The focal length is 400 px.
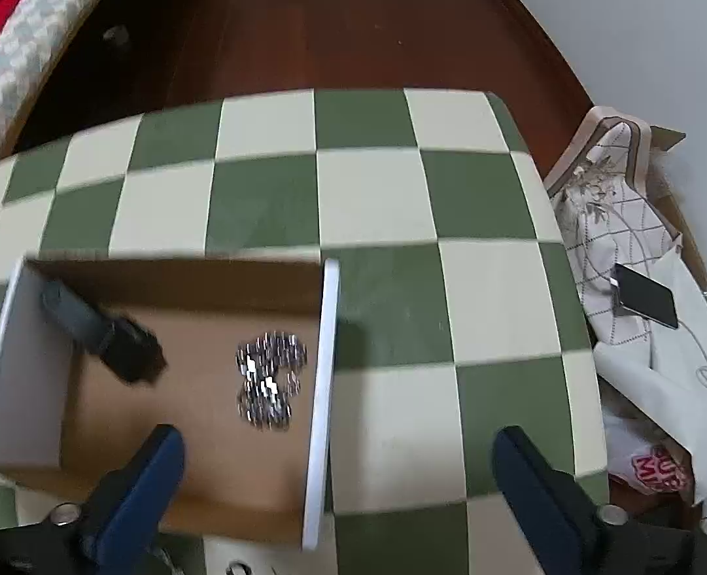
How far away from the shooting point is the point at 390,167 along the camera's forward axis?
0.273 m

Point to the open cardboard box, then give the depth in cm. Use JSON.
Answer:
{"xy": [324, 396], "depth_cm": 14.7}

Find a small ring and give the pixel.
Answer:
[239, 572]

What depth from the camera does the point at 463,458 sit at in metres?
0.204

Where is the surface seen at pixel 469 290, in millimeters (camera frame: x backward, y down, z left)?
(-241, 1, -71)

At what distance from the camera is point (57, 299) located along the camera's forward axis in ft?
0.566

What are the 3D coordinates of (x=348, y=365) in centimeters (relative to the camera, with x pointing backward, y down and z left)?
(-22.1, 4.3, 0.3)

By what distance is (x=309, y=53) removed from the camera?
3.148 feet

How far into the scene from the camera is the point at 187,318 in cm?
22.5

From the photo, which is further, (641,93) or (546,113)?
(546,113)

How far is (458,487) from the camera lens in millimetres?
198

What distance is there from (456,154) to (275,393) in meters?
0.208

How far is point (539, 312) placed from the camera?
238 mm

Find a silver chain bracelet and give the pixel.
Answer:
(269, 380)

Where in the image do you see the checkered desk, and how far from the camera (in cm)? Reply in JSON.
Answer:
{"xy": [379, 187], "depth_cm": 26.6}

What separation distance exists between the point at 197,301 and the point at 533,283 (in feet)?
0.680

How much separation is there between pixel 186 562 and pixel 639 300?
62.9 cm

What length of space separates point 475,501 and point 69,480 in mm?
228

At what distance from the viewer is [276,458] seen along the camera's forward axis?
0.199m

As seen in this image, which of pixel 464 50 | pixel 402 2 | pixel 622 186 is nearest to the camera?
pixel 622 186

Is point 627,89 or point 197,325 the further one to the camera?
point 627,89
